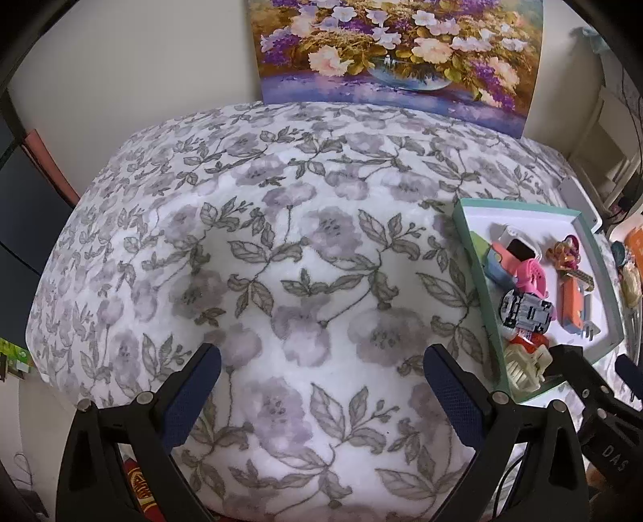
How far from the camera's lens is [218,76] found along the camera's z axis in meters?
0.41

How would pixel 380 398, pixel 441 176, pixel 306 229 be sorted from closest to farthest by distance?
pixel 380 398, pixel 306 229, pixel 441 176

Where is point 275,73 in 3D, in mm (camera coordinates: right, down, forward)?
(-95, -422, 380)

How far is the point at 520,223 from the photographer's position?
0.841 ft

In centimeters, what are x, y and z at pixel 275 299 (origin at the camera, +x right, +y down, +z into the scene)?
(-4.5, 2.4, 24.1)

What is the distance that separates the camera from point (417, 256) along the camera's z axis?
250 millimetres

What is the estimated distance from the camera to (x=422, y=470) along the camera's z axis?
6.07 inches

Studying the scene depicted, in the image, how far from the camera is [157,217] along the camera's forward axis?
1.007 feet

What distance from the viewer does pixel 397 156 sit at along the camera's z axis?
0.32 m

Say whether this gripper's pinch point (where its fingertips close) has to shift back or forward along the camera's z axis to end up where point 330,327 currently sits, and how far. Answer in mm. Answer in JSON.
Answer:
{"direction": "forward", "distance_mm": 95}

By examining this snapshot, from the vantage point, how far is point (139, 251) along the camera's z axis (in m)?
0.29

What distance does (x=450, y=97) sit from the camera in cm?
34.7

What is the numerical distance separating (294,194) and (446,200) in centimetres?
19.9

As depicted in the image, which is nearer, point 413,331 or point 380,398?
point 380,398

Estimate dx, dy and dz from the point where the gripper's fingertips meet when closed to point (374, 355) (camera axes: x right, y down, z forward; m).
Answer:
(0.049, 0.037, 0.079)

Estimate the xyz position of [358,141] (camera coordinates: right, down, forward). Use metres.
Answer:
(0.057, -0.203, 0.330)

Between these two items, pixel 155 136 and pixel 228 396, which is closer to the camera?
pixel 228 396

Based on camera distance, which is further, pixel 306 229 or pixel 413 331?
pixel 306 229

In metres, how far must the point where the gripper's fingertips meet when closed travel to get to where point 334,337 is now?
0.09

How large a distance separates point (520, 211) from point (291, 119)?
41.8cm

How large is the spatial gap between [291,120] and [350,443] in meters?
0.49

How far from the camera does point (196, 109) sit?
48.4cm

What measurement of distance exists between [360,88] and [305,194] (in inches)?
11.90

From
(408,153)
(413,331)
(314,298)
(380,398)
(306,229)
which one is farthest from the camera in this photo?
(408,153)

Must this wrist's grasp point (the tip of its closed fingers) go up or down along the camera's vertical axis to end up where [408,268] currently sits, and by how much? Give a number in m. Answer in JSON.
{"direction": "up", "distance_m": 0.042}

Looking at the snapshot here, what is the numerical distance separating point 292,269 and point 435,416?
202 millimetres

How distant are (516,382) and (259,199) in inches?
14.60
